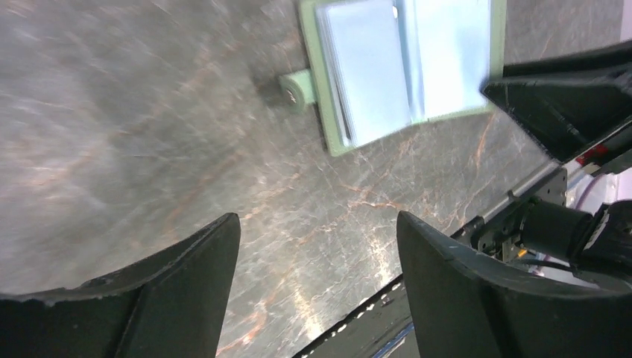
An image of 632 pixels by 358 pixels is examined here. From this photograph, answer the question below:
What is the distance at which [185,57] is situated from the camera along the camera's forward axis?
17.5cm

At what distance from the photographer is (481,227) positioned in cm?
36.7

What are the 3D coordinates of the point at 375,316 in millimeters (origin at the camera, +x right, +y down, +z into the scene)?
(51, 130, 305)

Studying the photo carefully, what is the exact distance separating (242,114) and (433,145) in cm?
18.1

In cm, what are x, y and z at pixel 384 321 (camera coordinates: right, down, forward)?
(6.3, 13.8, 31.5)

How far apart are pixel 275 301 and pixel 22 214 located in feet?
0.523

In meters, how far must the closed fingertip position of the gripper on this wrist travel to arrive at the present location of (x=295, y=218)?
0.088

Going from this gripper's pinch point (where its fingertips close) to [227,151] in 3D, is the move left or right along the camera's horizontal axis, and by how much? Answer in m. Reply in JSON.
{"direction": "left", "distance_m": 0.056}

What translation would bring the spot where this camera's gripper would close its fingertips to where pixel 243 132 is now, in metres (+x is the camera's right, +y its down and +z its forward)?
(-0.047, -0.048, 0.052)

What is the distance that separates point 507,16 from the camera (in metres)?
0.311

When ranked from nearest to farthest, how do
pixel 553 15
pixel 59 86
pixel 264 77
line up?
pixel 59 86 → pixel 264 77 → pixel 553 15

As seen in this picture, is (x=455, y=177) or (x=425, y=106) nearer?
(x=425, y=106)

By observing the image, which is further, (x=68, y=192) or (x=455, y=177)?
(x=455, y=177)

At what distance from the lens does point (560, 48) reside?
14.78 inches

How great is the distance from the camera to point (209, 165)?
0.195 metres

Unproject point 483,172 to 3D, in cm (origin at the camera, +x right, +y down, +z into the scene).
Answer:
(17.5, -0.8, 34.7)

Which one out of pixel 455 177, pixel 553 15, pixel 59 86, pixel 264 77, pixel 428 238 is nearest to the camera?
pixel 428 238

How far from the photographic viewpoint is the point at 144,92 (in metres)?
0.169

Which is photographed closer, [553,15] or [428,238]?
[428,238]

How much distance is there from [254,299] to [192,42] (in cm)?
17.3

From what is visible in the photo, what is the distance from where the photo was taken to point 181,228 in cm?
19.4

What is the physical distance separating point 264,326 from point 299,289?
0.121ft

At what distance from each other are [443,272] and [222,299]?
8.1 centimetres

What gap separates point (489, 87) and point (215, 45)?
0.199 m

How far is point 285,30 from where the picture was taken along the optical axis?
201 millimetres

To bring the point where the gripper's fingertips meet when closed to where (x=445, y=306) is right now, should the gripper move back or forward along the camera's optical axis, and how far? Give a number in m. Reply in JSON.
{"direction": "back", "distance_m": 0.058}

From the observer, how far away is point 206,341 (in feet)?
0.343
